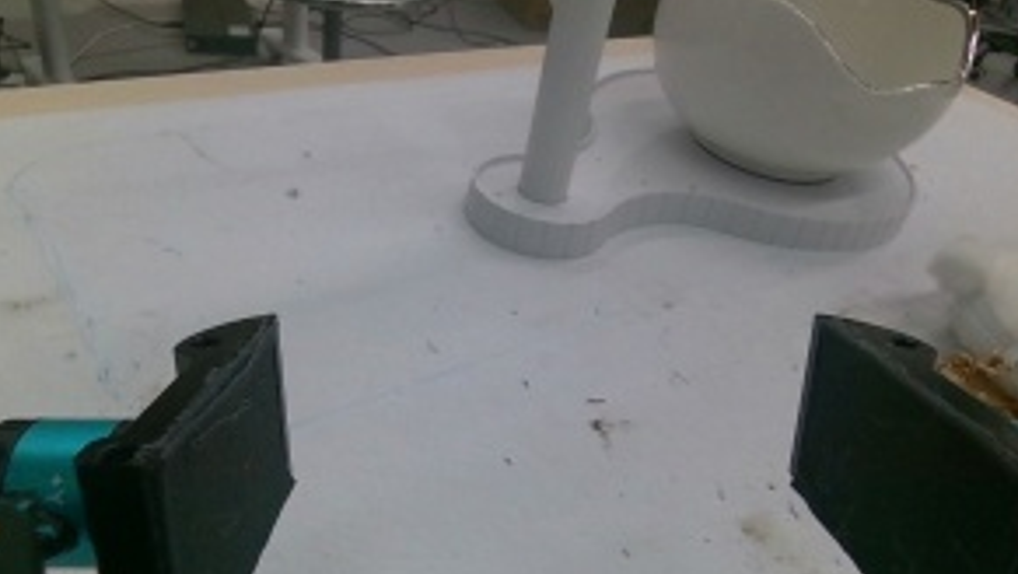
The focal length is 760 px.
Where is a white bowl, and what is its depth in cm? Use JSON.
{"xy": [813, 43], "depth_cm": 28.8}
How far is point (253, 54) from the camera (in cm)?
203.5
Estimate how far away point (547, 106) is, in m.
0.280
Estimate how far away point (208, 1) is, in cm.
212.6
